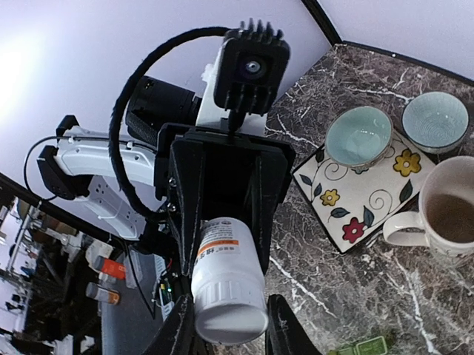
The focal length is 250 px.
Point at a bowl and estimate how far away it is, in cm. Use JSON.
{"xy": [435, 120], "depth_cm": 30.6}
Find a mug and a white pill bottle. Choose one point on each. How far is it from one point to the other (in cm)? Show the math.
Mug: pixel (443, 223), depth ≈ 24.1 cm
White pill bottle: pixel (227, 282), depth ≈ 8.9 cm
Gap across the image ≈ 27.3 cm
Depth gap = 24.1 − 8.9 = 15.2 cm
Distance = √(gap across the image² + depth gap²) = √(27.3² + 15.2²) = 31.2 cm
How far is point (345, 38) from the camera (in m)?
0.631
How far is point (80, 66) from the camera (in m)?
0.532
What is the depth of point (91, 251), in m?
0.917
